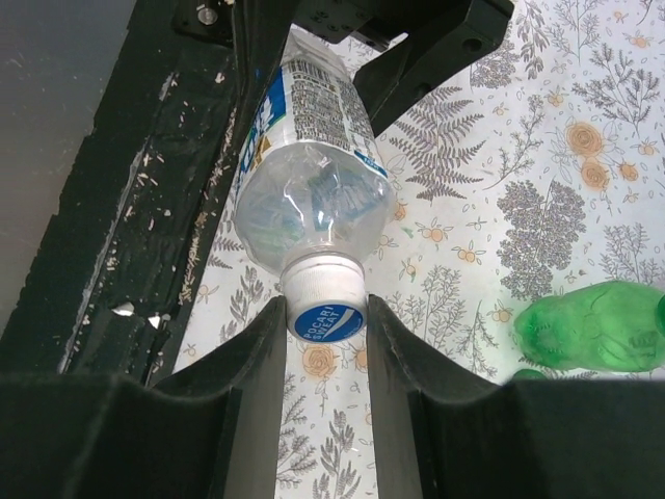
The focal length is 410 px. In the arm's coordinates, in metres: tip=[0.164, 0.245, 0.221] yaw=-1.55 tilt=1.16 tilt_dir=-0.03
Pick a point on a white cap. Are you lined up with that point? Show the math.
White cap: at (322, 285)
Where the gripper would land, going straight down: (329, 306)
Offset right in the image ≈ -0.004 m
Offset up in the image ≈ 0.005 m
Image right, in the arm's axes = (cos(yaw), sin(yaw)) = (cos(-1.55), sin(-1.55)) = (0.021, -1.000)
Image up, in the arm's axes = (-sin(yaw), cos(yaw)) = (1.000, 0.021)
Move = offset right × image right + offset up × image up = -0.004 × (0.021, -1.000) + 0.005 × (1.000, 0.021) = (0.005, 0.004) m
Target = tip + move = (0.164, 0.245) + (0.005, 0.004) = (0.169, 0.249) m
Distance to move = √(0.005² + 0.004²) = 0.006 m
Lined up (within 0.02 m)? 0.006 < 0.02, so yes
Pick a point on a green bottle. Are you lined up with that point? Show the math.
Green bottle: at (606, 326)
Where the gripper would land, going straight down: (329, 306)
Offset right in the image ≈ 0.185 m
Offset up in the image ≈ 0.005 m (as if seen from straight overhead; perspective puts the point's pixel below the landing spot)
Image right, in the arm's axes = (cos(yaw), sin(yaw)) = (cos(-1.55), sin(-1.55)) = (0.021, -1.000)
Image up, in the arm's axes = (-sin(yaw), cos(yaw)) = (1.000, 0.021)
Move = offset right × image right + offset up × image up = 0.185 × (0.021, -1.000) + 0.005 × (1.000, 0.021) = (0.009, -0.185) m
Target = tip + move = (0.164, 0.245) + (0.009, -0.185) = (0.173, 0.060) m
Distance to move = √(0.009² + (-0.185)²) = 0.185 m
Lined up (within 0.02 m)? 0.185 ≥ 0.02, so no
